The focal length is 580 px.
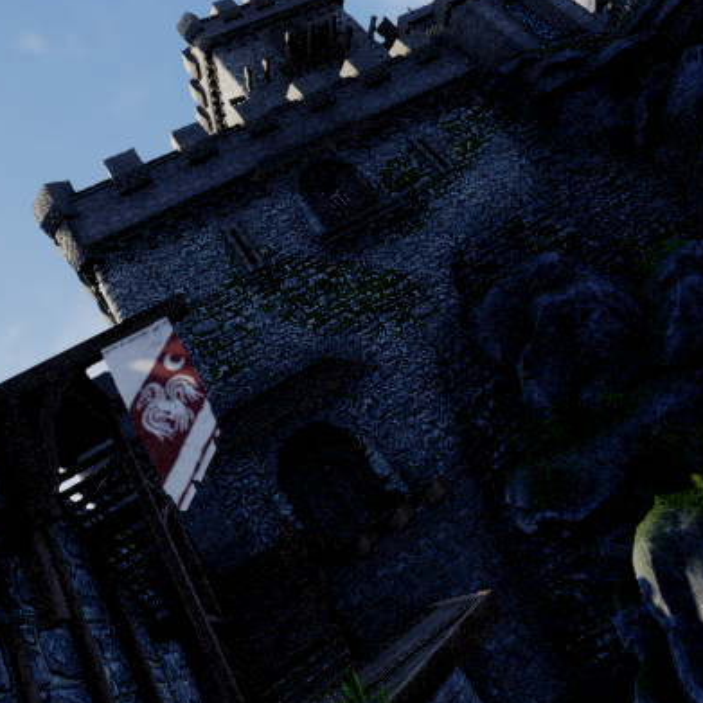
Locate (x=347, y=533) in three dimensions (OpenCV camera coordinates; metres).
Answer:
(-0.19, 6.83, 23.84)

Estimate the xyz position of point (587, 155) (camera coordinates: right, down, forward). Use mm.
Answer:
(10042, -8485, 24068)

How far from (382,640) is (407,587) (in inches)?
59.3

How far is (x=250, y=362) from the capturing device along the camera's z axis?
2008cm

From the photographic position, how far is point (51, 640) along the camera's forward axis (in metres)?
8.65

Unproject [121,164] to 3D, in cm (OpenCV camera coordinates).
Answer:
(-940, -770, 2215)

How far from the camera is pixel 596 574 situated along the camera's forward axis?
50.6ft

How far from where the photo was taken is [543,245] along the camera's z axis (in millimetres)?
22041

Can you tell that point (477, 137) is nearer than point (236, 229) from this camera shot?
No

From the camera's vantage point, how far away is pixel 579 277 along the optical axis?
1795 centimetres

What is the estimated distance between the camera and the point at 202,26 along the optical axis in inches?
1358

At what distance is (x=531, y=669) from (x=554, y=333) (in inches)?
352

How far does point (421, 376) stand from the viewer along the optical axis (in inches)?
796

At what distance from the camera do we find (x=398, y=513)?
632 inches

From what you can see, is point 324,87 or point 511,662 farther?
point 324,87

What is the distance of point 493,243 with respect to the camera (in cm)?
2207

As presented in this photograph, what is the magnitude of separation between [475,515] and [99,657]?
11.7m

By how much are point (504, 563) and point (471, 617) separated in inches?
328

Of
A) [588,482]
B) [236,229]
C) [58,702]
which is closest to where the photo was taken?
[58,702]

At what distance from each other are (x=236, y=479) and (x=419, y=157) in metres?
15.1

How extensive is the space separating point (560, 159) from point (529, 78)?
4.24 metres

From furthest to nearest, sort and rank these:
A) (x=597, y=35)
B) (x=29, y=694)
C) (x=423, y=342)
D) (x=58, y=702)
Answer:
(x=597, y=35) > (x=423, y=342) > (x=58, y=702) > (x=29, y=694)

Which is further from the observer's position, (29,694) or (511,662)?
(511,662)
